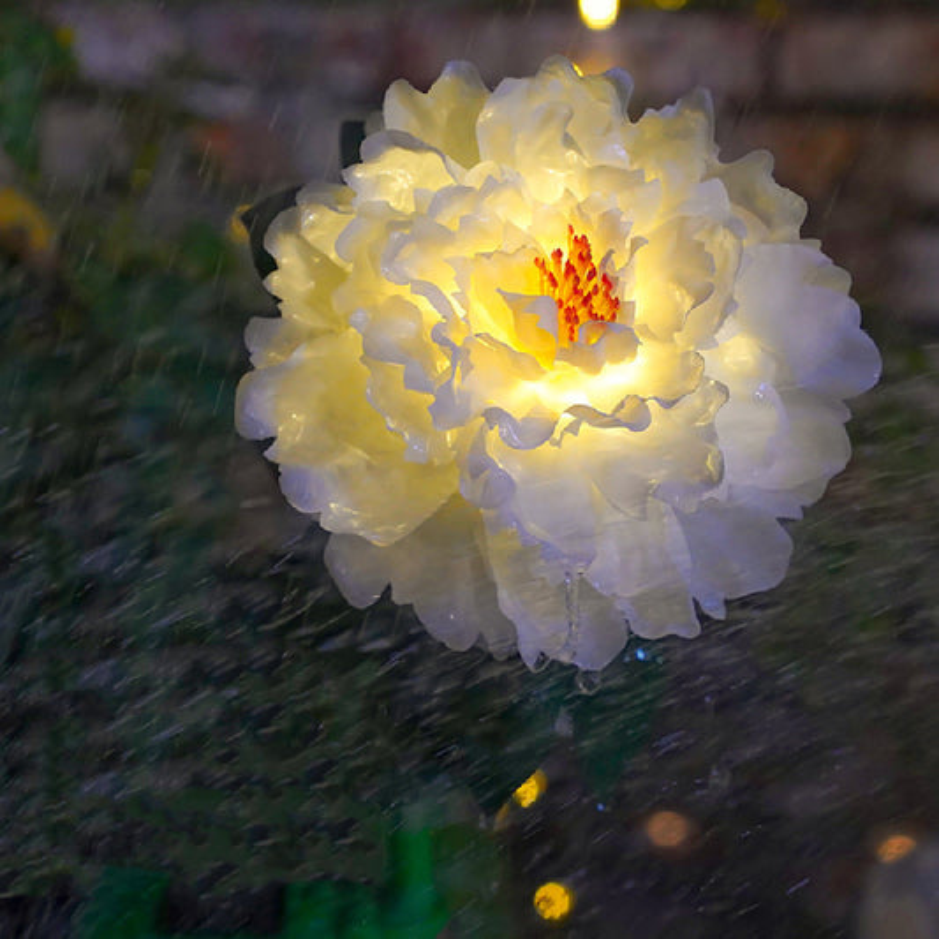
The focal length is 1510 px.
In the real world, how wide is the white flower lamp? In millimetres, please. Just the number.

118

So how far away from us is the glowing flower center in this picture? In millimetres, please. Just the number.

303

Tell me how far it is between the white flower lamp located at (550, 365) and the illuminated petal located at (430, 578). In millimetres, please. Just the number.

48

